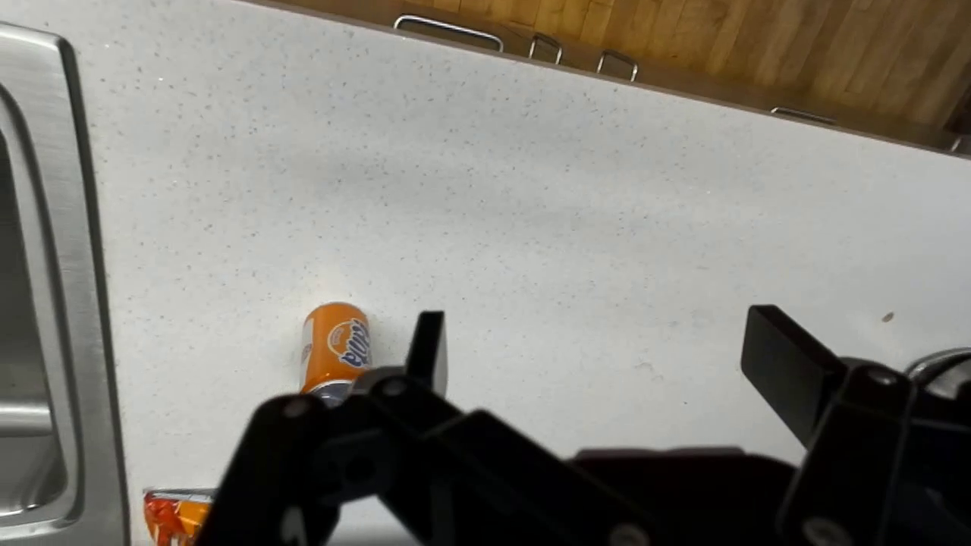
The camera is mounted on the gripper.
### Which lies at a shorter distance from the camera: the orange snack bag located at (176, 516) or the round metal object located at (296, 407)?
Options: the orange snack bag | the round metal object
the round metal object

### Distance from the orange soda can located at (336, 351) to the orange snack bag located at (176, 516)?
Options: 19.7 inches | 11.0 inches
11.0 inches

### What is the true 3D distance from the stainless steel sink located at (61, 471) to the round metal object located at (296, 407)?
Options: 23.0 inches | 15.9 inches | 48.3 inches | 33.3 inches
23.0 inches

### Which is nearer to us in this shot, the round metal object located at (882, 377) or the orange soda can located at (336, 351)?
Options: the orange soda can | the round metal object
the round metal object

